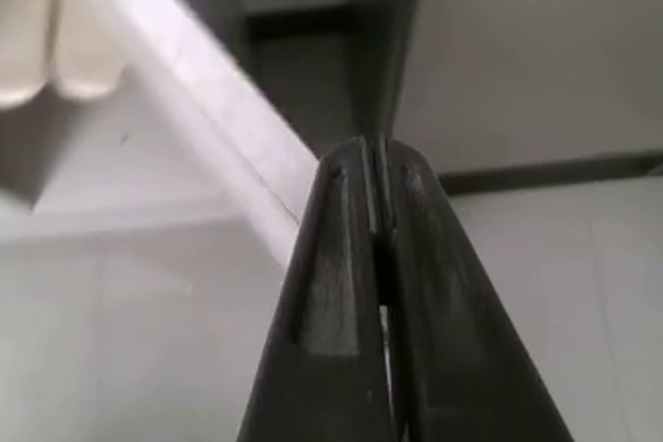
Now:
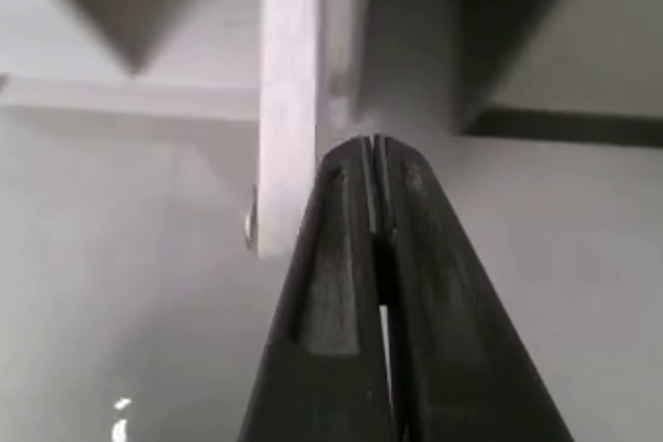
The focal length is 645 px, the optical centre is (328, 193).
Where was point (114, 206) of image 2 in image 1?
[41, 334]
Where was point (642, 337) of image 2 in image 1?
[588, 375]
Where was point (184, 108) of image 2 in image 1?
[97, 224]
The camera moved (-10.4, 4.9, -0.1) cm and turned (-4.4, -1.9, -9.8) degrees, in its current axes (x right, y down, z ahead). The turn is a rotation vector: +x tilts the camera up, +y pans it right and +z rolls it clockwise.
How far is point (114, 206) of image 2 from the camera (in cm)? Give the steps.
In image 1: (41, 334)
Lens distortion: small
With the camera's turn undone = (41, 334) rotated by (4.4, 1.9, 9.8) degrees = (54, 234)
Shift in x = 54 - 114 = -60 px
Pixels from centre = 54 - 328 = -274 px
Depth = (focal length · move right - pixels from centre · move ahead) / shift = (645 · (-10.4) - (-274) · (-0.1)) / (-60) = (-6708 - 27.4) / (-60) = -6735.4 / (-60) = 112.3 cm
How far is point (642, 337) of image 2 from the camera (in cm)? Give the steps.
In image 1: (588, 375)
Lens distortion: small
With the camera's turn undone = (588, 375) rotated by (4.4, 1.9, 9.8) degrees = (577, 368)
Shift in x = 577 - 642 = -65 px
Pixels from centre = 577 - 328 = 249 px
Depth = (focal length · move right - pixels from centre · move ahead) / shift = (645 · (-10.4) - 249 · (-0.1)) / (-65) = (-6708 - (-24.9)) / (-65) = -6683.1 / (-65) = 102.8 cm
